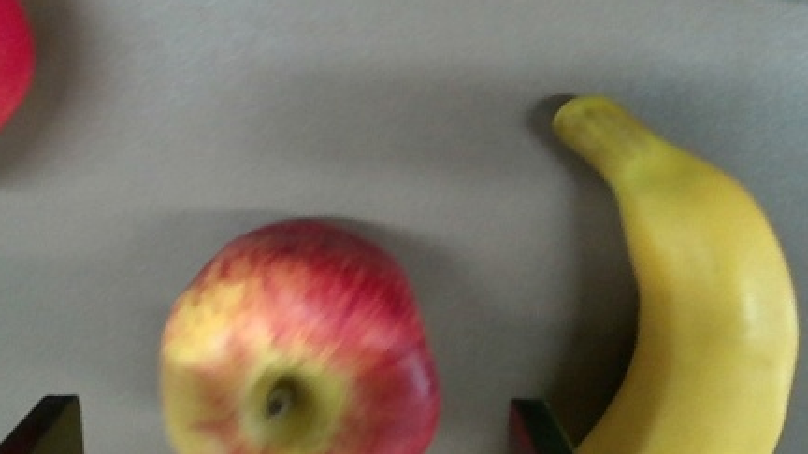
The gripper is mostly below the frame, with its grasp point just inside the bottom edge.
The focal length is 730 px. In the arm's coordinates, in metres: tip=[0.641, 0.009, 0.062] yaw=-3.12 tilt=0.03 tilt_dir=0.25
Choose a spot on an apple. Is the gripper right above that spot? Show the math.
Apple: at (300, 382)
Where the gripper would land: (297, 428)
Error right in the picture ≈ 0.001 m
Error up in the picture ≈ 0.011 m
Picture right, in the arm's axes = (cos(yaw), sin(yaw)) = (cos(-3.12), sin(-3.12)) = (-1.000, -0.022)
Picture up, in the arm's axes = (-sin(yaw), cos(yaw)) = (0.022, -1.000)
Move = error right * picture right + error up * picture up = 0.001 * (-1.000, -0.022) + 0.011 * (0.022, -1.000) = (-0.001, -0.011) m
New position = tip + move = (0.641, 0.009) + (-0.001, -0.011) = (0.640, -0.002) m
Distance to move = sqrt((-0.001)^2 + (-0.011)^2) = 0.011 m
Lined up (within 0.02 m)? 0.011 < 0.02, so yes
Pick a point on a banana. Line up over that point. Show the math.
Banana: at (691, 426)
Where the gripper would land: (297, 428)
Error right in the picture ≈ 0.103 m
Error up in the picture ≈ -0.013 m
Picture right, in the arm's axes = (cos(yaw), sin(yaw)) = (cos(-3.12), sin(-3.12)) = (-1.000, -0.022)
Picture up, in the arm's axes = (-sin(yaw), cos(yaw)) = (0.022, -1.000)
Move = error right * picture right + error up * picture up = 0.103 * (-1.000, -0.022) + (-0.013) * (0.022, -1.000) = (-0.103, 0.011) m
New position = tip + move = (0.641, 0.009) + (-0.103, 0.011) = (0.538, 0.020) m
Distance to move = sqrt((-0.103)^2 + 0.011^2) = 0.104 m
Lined up already (within 0.02 m)? 0.104 >= 0.02, so no
